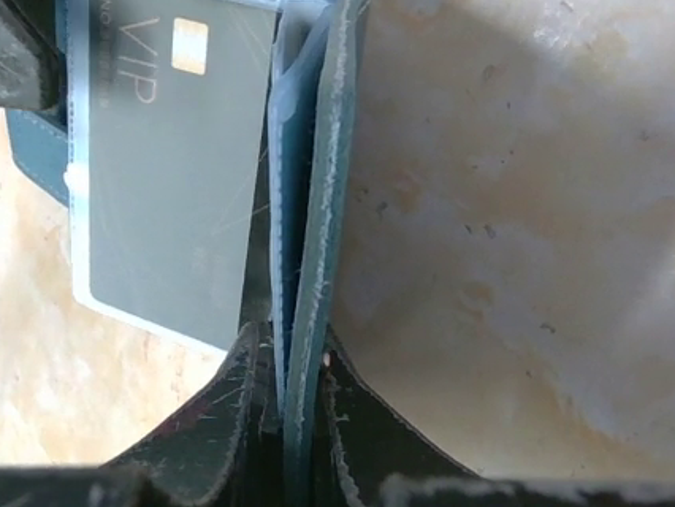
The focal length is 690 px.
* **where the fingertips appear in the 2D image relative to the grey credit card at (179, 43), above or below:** below
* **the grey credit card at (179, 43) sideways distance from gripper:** 2.3 cm left
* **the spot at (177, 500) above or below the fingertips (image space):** below
